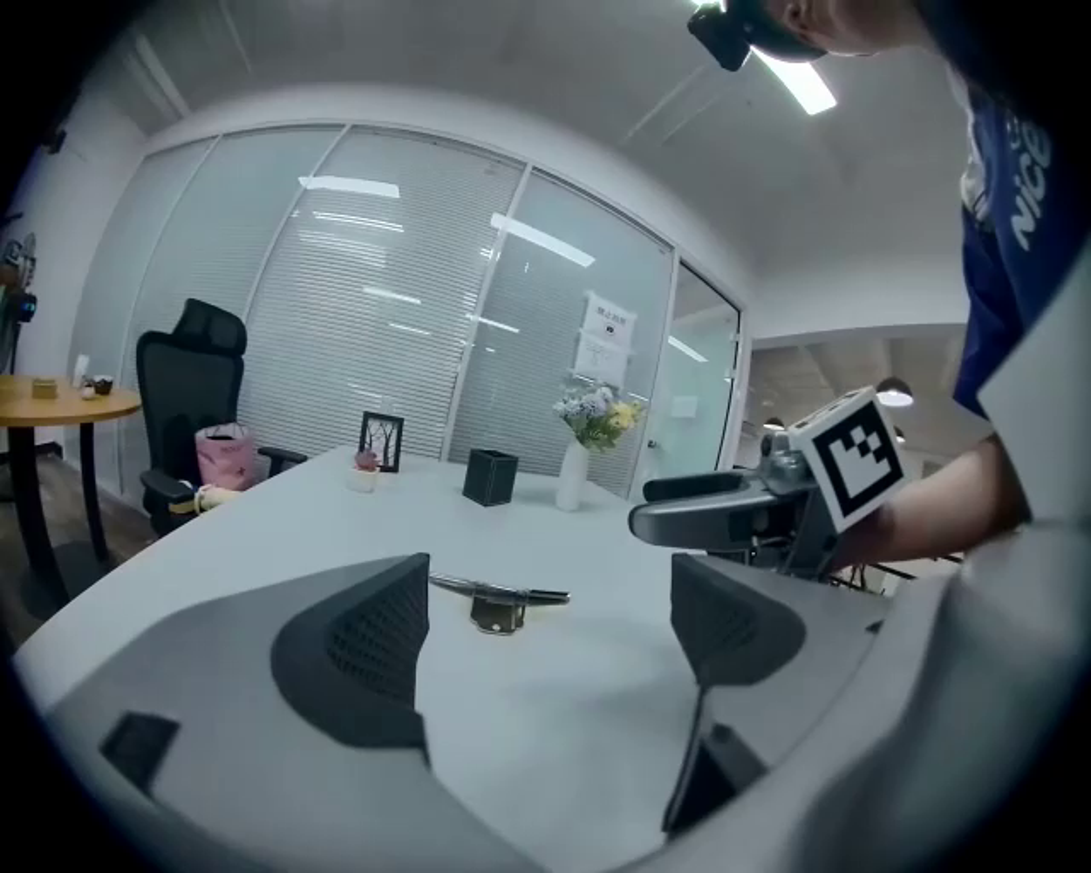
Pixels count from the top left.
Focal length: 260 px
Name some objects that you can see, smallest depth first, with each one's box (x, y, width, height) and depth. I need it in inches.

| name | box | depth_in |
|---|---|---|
| small pink potted plant | [349, 448, 29, 45] | 17.7 |
| black pen holder | [462, 448, 56, 58] | 22.2 |
| flower bouquet | [552, 385, 91, 127] | 24.4 |
| black picture frame | [358, 413, 46, 61] | 25.2 |
| white flower vase | [556, 440, 34, 72] | 25.9 |
| white paper sign | [583, 292, 55, 58] | 52.1 |
| white paper sign | [573, 334, 56, 53] | 52.7 |
| white paper sign | [670, 396, 29, 23] | 68.7 |

